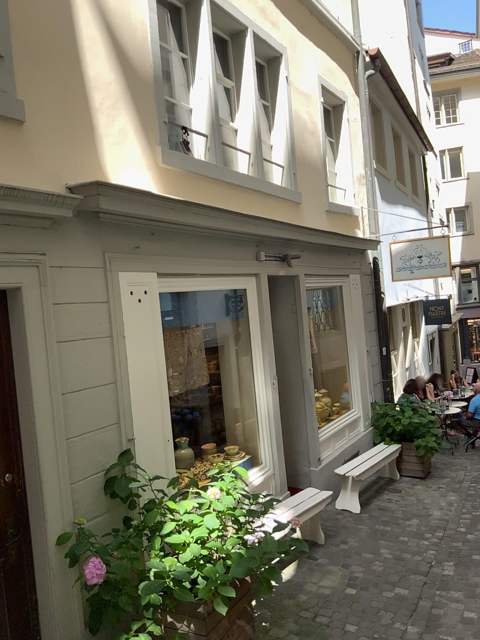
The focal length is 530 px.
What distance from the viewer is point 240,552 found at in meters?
2.89

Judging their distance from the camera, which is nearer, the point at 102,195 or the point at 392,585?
the point at 102,195

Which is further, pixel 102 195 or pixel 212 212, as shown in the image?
pixel 212 212

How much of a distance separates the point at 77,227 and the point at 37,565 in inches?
78.2

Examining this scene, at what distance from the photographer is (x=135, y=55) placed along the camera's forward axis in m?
3.87

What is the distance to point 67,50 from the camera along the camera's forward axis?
333 cm

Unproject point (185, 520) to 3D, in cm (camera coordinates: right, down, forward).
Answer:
(-31, 111, 293)

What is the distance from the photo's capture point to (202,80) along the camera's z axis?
4.69m

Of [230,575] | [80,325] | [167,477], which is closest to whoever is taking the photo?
[230,575]

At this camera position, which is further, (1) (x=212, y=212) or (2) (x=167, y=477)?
(1) (x=212, y=212)

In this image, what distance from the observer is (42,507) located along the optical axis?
119 inches

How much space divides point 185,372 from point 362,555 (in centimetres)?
227

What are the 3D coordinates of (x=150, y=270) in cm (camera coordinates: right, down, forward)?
(-67, -35, 390)

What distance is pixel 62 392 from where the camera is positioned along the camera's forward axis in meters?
3.13

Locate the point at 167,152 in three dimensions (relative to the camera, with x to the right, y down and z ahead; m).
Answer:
(-0.59, -1.32, 4.26)

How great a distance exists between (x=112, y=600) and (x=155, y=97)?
11.2ft

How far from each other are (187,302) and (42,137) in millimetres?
1801

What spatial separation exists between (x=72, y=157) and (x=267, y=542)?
2.57m

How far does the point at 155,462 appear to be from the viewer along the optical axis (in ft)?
12.1

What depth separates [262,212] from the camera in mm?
4953

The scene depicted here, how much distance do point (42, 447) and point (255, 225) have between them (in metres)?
2.65

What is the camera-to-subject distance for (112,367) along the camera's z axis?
11.6ft

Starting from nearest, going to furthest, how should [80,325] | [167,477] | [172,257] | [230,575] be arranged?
1. [230,575]
2. [80,325]
3. [167,477]
4. [172,257]
